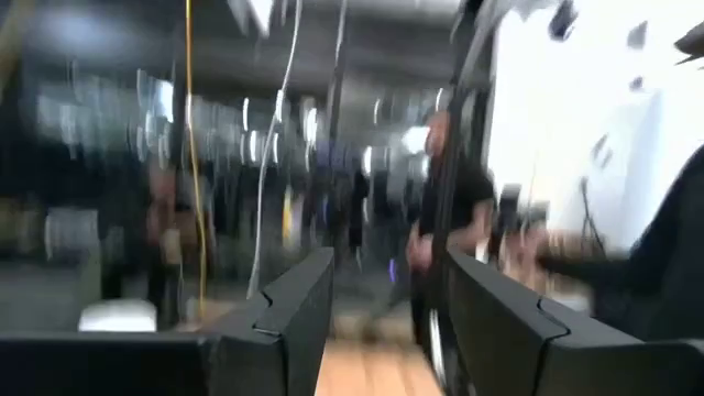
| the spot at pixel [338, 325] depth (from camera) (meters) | 1.11 |
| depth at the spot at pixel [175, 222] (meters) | 2.79 |
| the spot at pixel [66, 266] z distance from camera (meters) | 2.59 |
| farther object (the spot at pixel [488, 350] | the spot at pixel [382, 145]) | spot at pixel [382, 145] |
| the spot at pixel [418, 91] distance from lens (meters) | 3.41 |
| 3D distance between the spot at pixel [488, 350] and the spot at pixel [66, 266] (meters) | 3.34 |
